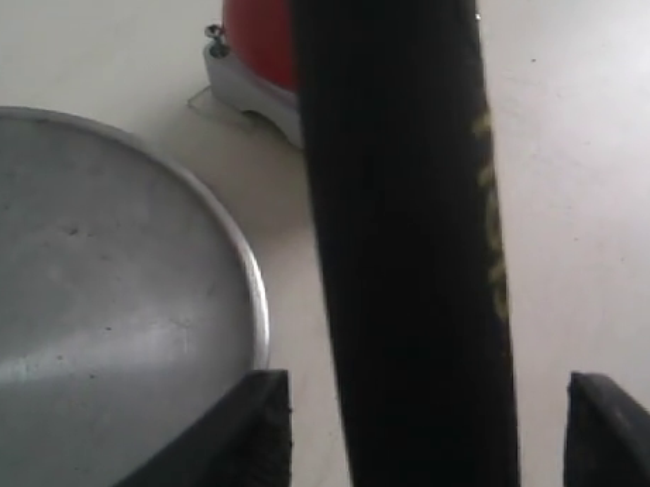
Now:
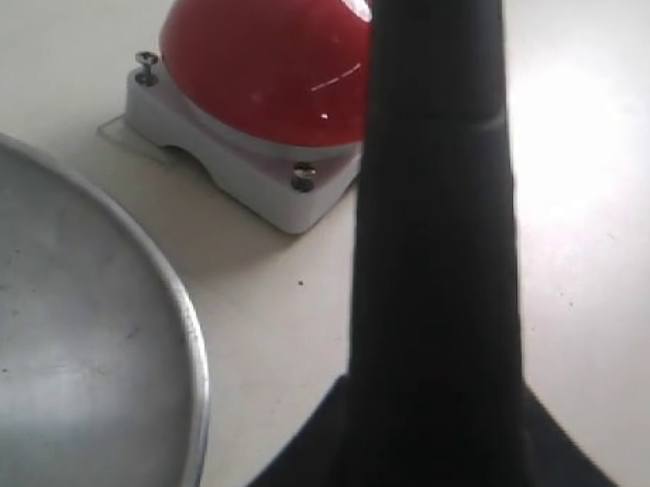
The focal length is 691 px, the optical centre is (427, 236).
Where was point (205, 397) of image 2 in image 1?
[265, 347]
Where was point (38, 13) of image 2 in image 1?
[137, 0]
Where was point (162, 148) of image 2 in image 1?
[244, 114]
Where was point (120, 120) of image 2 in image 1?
[207, 92]
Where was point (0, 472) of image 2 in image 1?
[105, 415]
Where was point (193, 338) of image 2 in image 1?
[256, 293]
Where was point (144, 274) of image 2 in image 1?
[217, 237]
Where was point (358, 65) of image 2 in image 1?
hidden
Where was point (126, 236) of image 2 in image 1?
[200, 203]
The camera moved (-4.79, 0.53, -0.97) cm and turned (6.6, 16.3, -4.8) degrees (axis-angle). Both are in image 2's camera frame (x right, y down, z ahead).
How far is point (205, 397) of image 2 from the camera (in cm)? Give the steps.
In image 1: (265, 347)
Lens distortion: small
Corrected for the turn = (265, 347) rotated by (-6.6, -16.3, 4.8) degrees = (14, 425)
Shift in x = 14 − 205 = -191 px
Pixels from centre = 14 − 427 = -413 px
Depth = (focal length × move right − pixels from centre × move ahead) ÷ shift = (691 × (-4.79) − (-413) × (-0.97)) ÷ (-191) = (-3309.89 − 400.61) ÷ (-191) = -3710.5 ÷ (-191) = 19.4 cm
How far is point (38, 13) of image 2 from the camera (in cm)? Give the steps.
In image 1: (137, 0)
Lens distortion: small
Corrected for the turn = (137, 0) rotated by (-6.6, -16.3, 4.8) degrees = (-93, 18)
Shift in x = -93 − 38 = -131 px
Pixels from centre = -93 − 427 = -520 px
Depth = (focal length × move right − pixels from centre × move ahead) ÷ shift = (691 × (-4.79) − (-520) × (-0.97)) ÷ (-131) = (-3309.89 − 504.4) ÷ (-131) = -3814.29 ÷ (-131) = 29.1 cm
